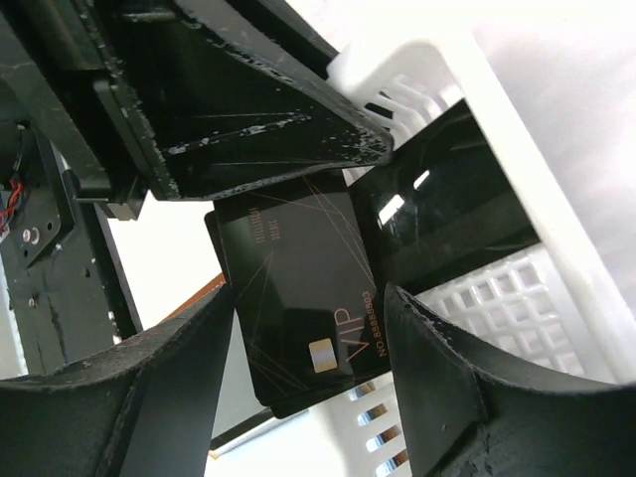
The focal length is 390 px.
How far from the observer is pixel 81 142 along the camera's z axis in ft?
0.36

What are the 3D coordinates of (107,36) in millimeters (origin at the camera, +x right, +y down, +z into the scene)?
(-50, -49, 92)

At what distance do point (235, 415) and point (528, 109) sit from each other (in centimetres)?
19.3

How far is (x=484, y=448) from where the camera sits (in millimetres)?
64

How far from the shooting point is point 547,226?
0.09 m

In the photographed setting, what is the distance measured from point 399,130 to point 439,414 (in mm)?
105

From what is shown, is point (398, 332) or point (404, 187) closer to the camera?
point (398, 332)

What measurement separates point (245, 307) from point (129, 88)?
7.6 cm

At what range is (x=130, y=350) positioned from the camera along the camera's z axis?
85 mm

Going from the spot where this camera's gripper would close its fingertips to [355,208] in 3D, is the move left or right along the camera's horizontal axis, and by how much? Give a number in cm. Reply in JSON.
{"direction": "right", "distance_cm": 1.9}

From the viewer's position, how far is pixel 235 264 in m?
0.14

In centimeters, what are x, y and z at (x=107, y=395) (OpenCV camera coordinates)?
(-3.2, 2.3, 5.8)

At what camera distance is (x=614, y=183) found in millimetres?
132

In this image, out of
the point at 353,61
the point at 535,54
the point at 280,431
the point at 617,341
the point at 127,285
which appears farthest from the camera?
the point at 127,285

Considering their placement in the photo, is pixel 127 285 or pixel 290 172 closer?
pixel 290 172

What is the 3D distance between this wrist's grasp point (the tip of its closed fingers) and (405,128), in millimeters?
74

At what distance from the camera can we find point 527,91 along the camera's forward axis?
147mm

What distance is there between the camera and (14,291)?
0.33 meters

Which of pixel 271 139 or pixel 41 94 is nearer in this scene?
pixel 41 94

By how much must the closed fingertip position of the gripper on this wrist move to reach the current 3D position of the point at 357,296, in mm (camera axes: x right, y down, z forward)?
(18, 0, -6)

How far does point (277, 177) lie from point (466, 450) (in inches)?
4.01

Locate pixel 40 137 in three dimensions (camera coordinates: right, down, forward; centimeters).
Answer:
(-22.6, -8.5, 31.3)

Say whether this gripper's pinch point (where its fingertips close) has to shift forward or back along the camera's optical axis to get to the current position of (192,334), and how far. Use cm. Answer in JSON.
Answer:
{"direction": "back", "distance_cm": 5.1}

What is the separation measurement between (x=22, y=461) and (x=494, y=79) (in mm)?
113

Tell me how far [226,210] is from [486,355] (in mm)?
99

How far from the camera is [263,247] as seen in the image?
0.14m

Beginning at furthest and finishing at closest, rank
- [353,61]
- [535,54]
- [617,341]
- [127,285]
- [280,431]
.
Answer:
[127,285] → [280,431] → [535,54] → [353,61] → [617,341]
